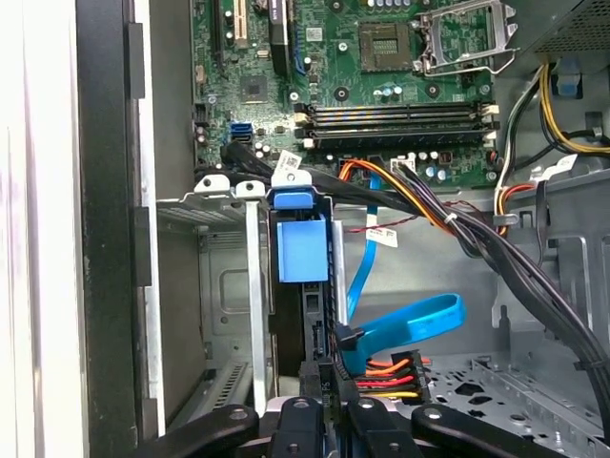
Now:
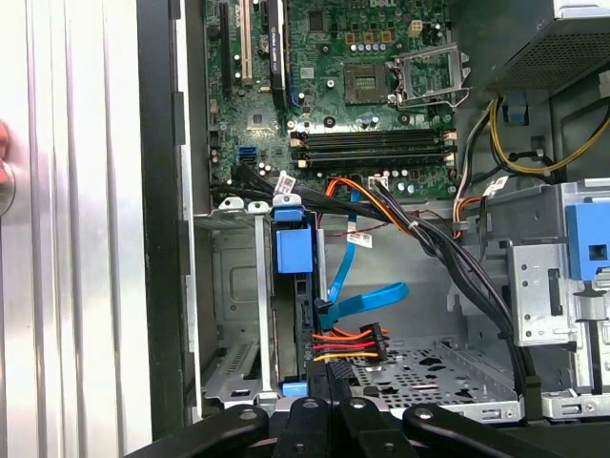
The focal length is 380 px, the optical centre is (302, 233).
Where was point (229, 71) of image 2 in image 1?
[219, 31]
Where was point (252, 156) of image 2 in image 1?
[247, 135]
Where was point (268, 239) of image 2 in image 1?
[265, 235]
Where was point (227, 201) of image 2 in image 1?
[206, 181]
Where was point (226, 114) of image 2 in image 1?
[215, 84]
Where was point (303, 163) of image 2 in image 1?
[310, 142]
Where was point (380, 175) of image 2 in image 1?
[405, 157]
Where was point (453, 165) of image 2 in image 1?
[492, 146]
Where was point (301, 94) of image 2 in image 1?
[307, 59]
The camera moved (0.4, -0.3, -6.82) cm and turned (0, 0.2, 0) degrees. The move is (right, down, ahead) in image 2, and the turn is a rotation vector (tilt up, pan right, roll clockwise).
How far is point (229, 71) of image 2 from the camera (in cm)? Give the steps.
Match in image 1: (219, 31)
Lens distortion: small
Corrected for the turn = (219, 31) rotated by (0, -0.2, 0) degrees = (218, 31)
Parallax in y = 31 − 71 = -40 px
Pixels from centre = 31 − 233 = -202 px
Depth = (focal length × move down − pixels from centre × move ahead) / parallax = (380 × (-0.3) − (-202) × (-6.82)) / (-40) = (-114 − 1377.64) / (-40) = -1491.64 / (-40) = 37.3 cm
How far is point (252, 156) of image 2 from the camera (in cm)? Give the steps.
Match in image 1: (247, 135)
Lens distortion: small
Corrected for the turn = (247, 135) rotated by (0, -0.2, 0) degrees = (246, 135)
Parallax in y = 135 − 156 = -21 px
Pixels from centre = 135 − 233 = -98 px
Depth = (focal length × move down − pixels from centre × move ahead) / parallax = (380 × (-0.3) − (-98) × (-6.82)) / (-21) = (-114 − 668.36) / (-21) = -782.36 / (-21) = 37.3 cm
